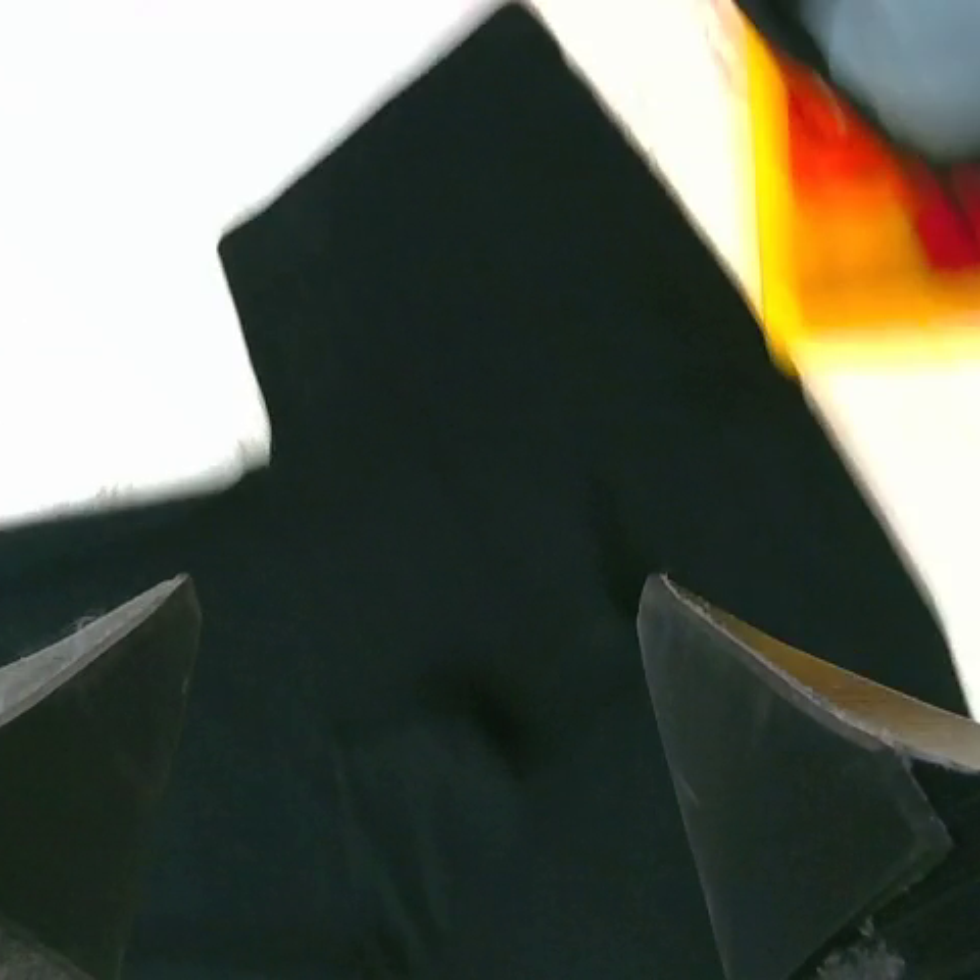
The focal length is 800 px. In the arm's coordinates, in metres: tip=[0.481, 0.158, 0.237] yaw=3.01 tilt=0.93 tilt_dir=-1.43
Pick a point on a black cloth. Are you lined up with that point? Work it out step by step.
Black cloth: pixel (531, 403)
Going straight down, the gripper lands at: (586, 548)
Error right in the image ≈ -0.024 m
Error up in the image ≈ 0.065 m
Image right, in the arm's axes = (cos(yaw), sin(yaw)) = (cos(3.01), sin(3.01)) = (-0.991, 0.131)
Image up, in the arm's axes = (-sin(yaw), cos(yaw)) = (-0.131, -0.991)
Move = error right × image right + error up × image up = -0.024 × (-0.991, 0.131) + 0.065 × (-0.131, -0.991) = (0.015, -0.068) m
Goal = tip + move = (0.481, 0.158) + (0.015, -0.068) = (0.496, 0.090) m
Length of the move = √(0.015² + (-0.068)²) = 0.070 m
Lined up (within 0.02 m)? 0.070 ≥ 0.02, so no
